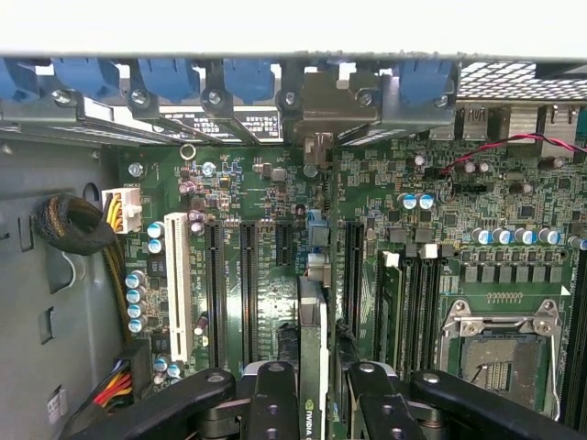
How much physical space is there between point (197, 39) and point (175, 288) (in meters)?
0.171

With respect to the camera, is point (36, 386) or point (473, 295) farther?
point (473, 295)

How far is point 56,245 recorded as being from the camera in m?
0.149

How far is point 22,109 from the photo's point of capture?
0.096m

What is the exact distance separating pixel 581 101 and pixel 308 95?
15.1cm

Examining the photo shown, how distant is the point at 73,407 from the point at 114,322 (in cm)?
5.0

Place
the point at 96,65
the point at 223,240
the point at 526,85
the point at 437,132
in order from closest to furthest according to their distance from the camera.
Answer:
the point at 96,65
the point at 526,85
the point at 437,132
the point at 223,240

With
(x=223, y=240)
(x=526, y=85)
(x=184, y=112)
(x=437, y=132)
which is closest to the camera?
(x=184, y=112)

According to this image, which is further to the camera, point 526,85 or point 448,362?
point 448,362

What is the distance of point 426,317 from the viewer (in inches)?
8.65

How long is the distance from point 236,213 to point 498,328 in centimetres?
17.7

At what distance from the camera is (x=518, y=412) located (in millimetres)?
82

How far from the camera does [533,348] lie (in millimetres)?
225

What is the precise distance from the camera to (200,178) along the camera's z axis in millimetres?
208

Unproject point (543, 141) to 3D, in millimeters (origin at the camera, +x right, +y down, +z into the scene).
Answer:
(124, -41, 176)

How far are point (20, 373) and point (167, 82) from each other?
0.445 ft

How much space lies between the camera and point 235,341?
8.70 inches

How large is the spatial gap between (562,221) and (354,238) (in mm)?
128

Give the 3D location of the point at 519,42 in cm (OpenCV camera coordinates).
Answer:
(3.6, -2.9, 5.7)

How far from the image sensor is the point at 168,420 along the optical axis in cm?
8.1

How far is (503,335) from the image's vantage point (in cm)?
22.4

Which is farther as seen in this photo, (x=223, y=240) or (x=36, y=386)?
(x=223, y=240)

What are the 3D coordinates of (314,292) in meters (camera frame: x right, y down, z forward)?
(0.009, 0.029, 0.151)
